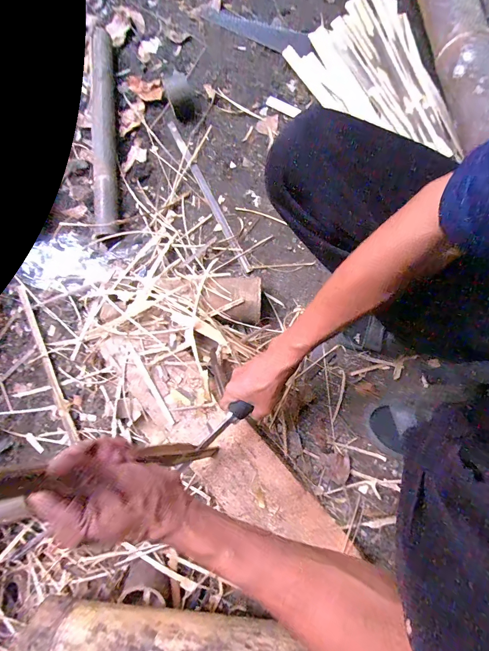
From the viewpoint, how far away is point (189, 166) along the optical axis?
65.1cm

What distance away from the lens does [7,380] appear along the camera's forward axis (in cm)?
60.5

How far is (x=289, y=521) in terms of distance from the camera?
19.86 inches

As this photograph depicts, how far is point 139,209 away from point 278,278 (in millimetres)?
323

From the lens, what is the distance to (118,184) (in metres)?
0.645

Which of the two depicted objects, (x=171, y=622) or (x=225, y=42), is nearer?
(x=171, y=622)

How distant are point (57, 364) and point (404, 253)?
0.612 metres

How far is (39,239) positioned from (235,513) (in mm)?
638

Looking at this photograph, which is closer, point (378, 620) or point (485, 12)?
point (378, 620)

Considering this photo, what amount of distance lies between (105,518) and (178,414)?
11.64 inches

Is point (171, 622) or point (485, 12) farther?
point (485, 12)

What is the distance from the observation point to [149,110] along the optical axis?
681 millimetres

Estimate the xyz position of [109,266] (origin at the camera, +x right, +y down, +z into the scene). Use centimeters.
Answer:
(-26.4, -11.8, 60.7)

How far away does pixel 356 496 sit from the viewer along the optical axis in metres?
0.541

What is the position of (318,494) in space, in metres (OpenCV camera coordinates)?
(0.129, 0.292, 0.539)

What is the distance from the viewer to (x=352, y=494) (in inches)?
21.34

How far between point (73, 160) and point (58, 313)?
0.339 m

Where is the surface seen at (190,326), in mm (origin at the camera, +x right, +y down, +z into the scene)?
(-90, 1, 519)

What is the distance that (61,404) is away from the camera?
58.6 centimetres

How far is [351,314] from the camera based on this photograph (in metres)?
0.308

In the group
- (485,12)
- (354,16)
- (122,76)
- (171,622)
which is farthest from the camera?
(122,76)

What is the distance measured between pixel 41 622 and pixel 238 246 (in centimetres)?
64.9

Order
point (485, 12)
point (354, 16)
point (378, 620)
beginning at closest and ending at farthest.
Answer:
1. point (378, 620)
2. point (485, 12)
3. point (354, 16)
